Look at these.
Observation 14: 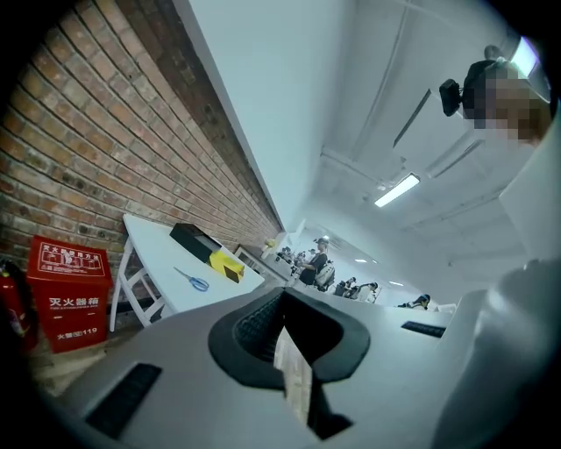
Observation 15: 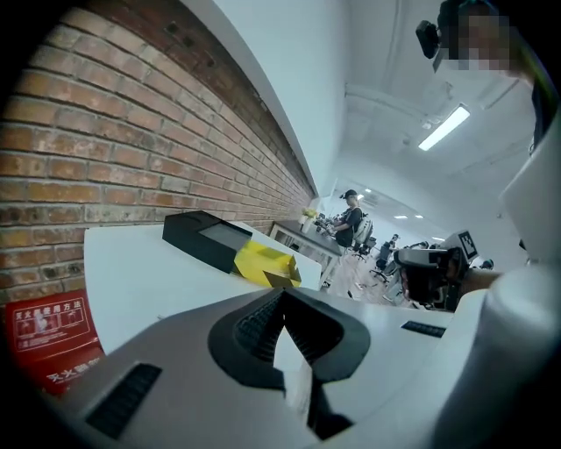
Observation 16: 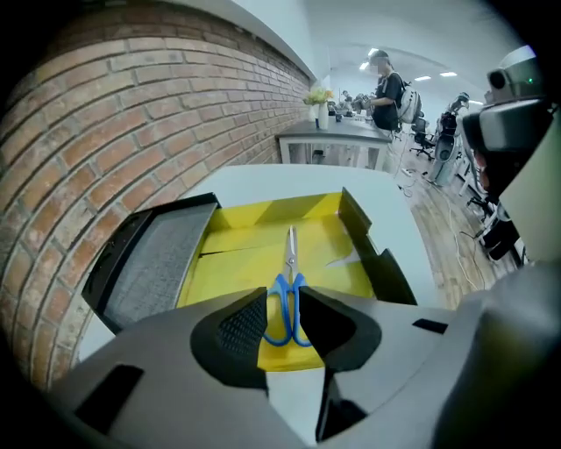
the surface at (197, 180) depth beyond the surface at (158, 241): 0.26 metres
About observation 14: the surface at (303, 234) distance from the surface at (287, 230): 1.32 metres
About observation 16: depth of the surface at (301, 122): 1.26 metres
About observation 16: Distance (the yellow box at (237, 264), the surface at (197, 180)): 0.39 metres
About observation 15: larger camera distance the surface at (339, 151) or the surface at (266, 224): the surface at (339, 151)
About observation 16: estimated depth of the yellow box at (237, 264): 0.18 metres
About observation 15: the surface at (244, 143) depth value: 0.61 metres
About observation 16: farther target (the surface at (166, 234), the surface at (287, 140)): the surface at (287, 140)
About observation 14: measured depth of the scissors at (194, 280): 0.42 metres
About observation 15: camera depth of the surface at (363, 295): 2.37 metres
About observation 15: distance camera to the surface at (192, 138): 0.38 metres
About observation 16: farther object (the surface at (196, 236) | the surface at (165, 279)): the surface at (196, 236)
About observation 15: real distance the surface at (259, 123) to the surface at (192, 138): 0.40 metres
